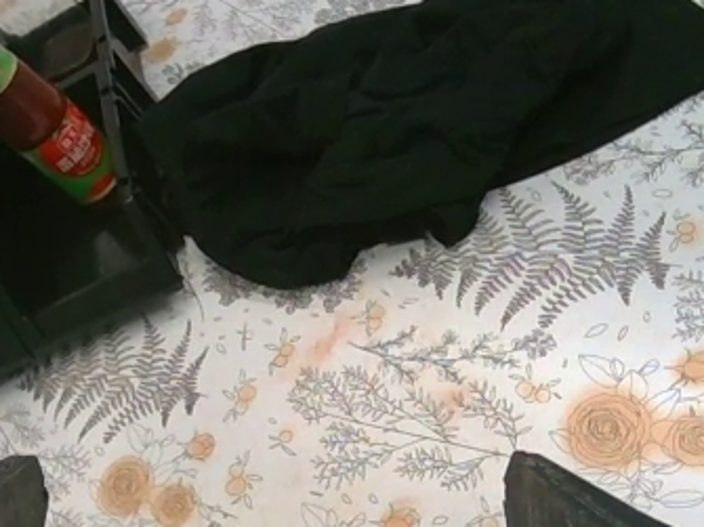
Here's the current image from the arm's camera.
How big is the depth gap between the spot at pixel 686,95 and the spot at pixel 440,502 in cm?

8.4 centimeters.

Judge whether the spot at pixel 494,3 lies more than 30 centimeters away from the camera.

Yes.

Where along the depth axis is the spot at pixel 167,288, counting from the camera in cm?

54.0 centimeters.

